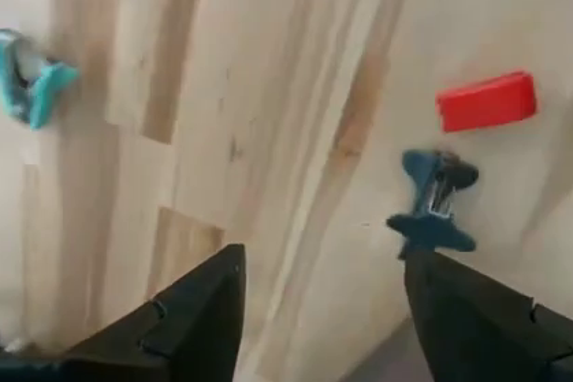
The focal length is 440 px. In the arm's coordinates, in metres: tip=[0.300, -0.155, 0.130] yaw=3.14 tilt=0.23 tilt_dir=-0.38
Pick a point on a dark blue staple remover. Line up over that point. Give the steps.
Dark blue staple remover: pixel (441, 173)
Where the gripper would land: (357, 167)
Error right in the image ≈ 0.042 m
Error up in the image ≈ -0.001 m
Image right, in the arm's axes = (cos(yaw), sin(yaw)) = (cos(3.14), sin(3.14)) = (-1.000, 0.002)
Image up, in the arm's axes = (-sin(yaw), cos(yaw)) = (-0.002, -1.000)
Move = error right * image right + error up * image up = 0.042 * (-1.000, 0.002) + (-0.001) * (-0.002, -1.000) = (-0.042, 0.001) m
Target = tip + move = (0.300, -0.155) + (-0.042, 0.001) = (0.258, -0.154) m
Distance to move = sqrt((-0.042)^2 + 0.001^2) = 0.042 m
Lined up before the move (within 0.02 m)? 0.042 >= 0.02, so no
